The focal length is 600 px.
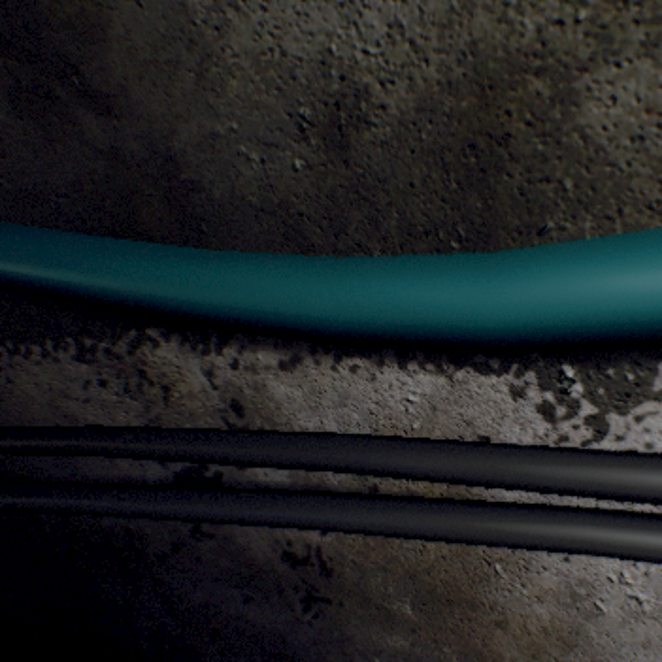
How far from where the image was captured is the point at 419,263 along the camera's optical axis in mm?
744

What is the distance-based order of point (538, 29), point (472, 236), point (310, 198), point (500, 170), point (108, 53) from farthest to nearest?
point (108, 53) > point (310, 198) > point (472, 236) > point (500, 170) > point (538, 29)

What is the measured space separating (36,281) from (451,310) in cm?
75

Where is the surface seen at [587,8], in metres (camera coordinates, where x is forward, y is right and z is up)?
(0.65, 0.27, 0.33)

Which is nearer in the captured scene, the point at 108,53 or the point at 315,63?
the point at 315,63

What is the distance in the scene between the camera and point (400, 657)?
1.26 m

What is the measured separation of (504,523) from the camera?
2.70 feet

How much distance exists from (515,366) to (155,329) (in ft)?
2.41

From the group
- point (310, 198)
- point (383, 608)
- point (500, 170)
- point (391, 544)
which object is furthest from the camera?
point (383, 608)

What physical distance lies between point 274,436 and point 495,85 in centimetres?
65

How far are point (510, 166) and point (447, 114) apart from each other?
101mm

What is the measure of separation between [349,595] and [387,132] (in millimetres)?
949

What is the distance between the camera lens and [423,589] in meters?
1.14

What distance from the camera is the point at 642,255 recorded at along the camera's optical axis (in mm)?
578

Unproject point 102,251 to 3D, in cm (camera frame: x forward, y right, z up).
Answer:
(104, -35, 11)

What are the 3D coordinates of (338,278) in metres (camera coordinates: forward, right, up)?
(0.81, 0.02, 0.06)

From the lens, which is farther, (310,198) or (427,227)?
(310,198)

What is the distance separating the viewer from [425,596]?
1145 millimetres

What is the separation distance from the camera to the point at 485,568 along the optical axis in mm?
1028

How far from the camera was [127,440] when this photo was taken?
1.28m

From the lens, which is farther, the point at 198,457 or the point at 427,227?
the point at 198,457

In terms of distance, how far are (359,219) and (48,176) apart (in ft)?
2.06

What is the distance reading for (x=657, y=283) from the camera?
0.56 m
